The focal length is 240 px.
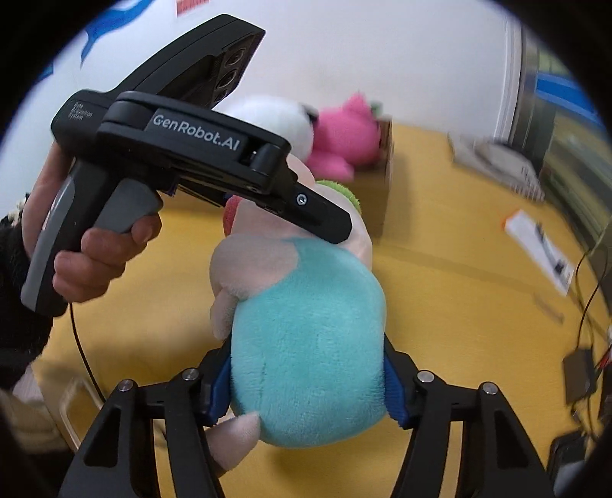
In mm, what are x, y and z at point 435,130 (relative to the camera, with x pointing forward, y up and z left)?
(728, 538, -509)

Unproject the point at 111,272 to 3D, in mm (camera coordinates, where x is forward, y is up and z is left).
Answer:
(115, -5, 128)

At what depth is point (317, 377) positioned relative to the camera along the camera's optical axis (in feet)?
0.28

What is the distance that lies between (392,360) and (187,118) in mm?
127

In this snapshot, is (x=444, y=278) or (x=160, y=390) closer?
(x=160, y=390)

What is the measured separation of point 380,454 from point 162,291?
0.29 metres

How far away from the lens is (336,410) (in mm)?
84

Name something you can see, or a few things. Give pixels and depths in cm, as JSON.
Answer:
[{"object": "pink plush", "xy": [344, 141], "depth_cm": 34.5}, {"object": "box", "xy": [384, 191], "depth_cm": 23.8}]

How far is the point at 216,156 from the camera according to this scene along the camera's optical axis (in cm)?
6.8

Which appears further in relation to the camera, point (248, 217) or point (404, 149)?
point (404, 149)

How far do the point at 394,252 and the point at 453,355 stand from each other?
14.8 centimetres

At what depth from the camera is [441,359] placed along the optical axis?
0.19 m

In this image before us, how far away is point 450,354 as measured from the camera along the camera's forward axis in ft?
0.61

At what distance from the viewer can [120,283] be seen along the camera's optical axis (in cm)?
27.0

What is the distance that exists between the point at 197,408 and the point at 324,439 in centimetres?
5.8

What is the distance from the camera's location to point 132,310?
0.24 metres

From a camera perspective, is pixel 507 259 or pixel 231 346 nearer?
pixel 231 346

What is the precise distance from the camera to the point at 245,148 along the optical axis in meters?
0.07
